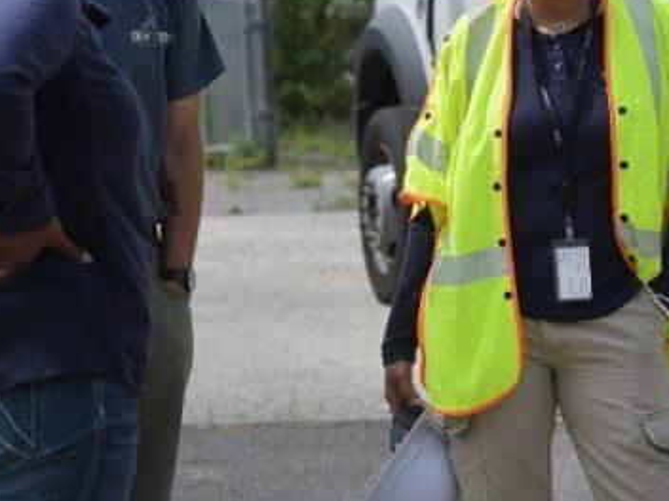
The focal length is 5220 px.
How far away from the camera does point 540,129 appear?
381 inches

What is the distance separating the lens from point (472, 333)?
31.8 feet

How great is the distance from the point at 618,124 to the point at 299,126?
36914mm

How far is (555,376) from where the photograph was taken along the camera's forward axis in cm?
982

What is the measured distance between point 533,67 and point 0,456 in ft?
8.82

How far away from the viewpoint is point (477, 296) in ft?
31.8

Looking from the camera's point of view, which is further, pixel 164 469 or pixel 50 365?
pixel 164 469

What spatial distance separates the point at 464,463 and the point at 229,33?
31701mm

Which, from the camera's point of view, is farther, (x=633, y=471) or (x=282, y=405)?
(x=282, y=405)

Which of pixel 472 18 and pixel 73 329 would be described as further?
pixel 472 18

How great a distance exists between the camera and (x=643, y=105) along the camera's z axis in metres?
9.65

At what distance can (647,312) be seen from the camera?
31.9ft

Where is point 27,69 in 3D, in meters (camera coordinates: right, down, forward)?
(-0.41, -0.25, 7.06)

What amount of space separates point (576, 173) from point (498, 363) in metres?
0.39

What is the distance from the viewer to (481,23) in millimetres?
9973

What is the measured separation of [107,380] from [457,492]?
2671 mm

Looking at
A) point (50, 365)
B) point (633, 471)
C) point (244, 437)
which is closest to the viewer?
point (50, 365)

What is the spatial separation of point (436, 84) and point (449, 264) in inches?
17.3

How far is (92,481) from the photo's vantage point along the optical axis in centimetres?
743

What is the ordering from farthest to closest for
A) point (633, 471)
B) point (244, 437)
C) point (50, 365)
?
point (244, 437) > point (633, 471) > point (50, 365)

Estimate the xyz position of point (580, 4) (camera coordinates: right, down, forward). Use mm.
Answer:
(464, -464, 9831)

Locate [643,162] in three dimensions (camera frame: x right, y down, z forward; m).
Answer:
(0.57, -0.16, 9.65)

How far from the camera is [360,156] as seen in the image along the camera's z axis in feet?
84.4
